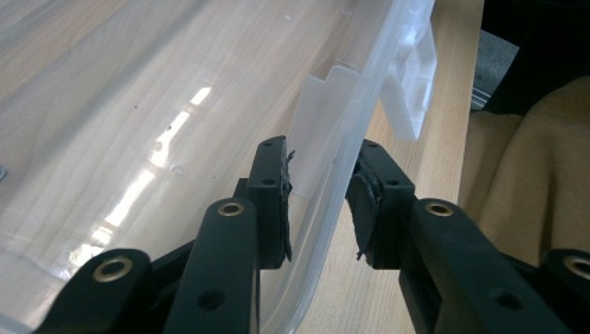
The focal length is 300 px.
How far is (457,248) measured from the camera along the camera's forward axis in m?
0.061

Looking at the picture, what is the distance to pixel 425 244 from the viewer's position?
0.218 ft

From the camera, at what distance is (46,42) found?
0.199 metres

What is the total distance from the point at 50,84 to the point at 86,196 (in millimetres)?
83

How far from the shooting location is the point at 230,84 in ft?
0.692

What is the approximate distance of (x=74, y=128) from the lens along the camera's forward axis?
0.175 meters

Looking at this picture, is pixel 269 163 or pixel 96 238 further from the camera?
pixel 96 238

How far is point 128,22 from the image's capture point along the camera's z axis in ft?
0.720

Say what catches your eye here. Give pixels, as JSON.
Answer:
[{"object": "thin transparent wall", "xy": [340, 149]}]

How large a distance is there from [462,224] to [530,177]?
8.89 inches

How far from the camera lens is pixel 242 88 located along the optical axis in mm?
211

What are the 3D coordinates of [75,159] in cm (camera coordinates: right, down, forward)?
(-12.3, -0.4, 16.8)

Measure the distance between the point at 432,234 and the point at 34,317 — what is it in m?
0.168

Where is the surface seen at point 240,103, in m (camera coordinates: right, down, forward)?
(-0.037, -0.043, 0.206)

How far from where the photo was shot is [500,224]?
0.744ft

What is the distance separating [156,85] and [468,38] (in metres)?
0.285

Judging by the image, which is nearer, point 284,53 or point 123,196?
point 123,196

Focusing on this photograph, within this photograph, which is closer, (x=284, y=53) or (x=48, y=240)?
(x=48, y=240)
